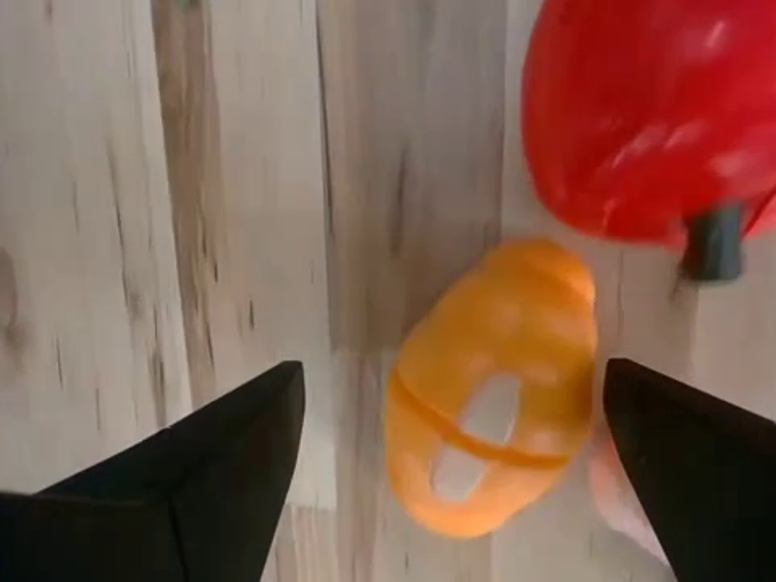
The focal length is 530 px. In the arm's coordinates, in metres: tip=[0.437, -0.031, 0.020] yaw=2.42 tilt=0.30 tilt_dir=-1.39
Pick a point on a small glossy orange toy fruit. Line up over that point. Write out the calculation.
Small glossy orange toy fruit: at (493, 388)
Going straight down, the gripper lands at: (462, 380)
Error right in the picture ≈ 0.007 m
Error up in the picture ≈ 0.002 m
Picture right, in the arm's axes = (cos(yaw), sin(yaw)) = (cos(2.42), sin(2.42)) = (-0.751, 0.661)
Picture up, in the arm's axes = (-sin(yaw), cos(yaw)) = (-0.661, -0.751)
Move = error right × picture right + error up × picture up = 0.007 × (-0.751, 0.661) + 0.002 × (-0.661, -0.751) = (-0.007, 0.003) m
Target = tip + move = (0.437, -0.031) + (-0.007, 0.003) = (0.430, -0.028) m
Length of the move = √((-0.007)² + 0.003²) = 0.008 m
Lined up to begin with (within 0.02 m)? 0.008 < 0.02, so yes
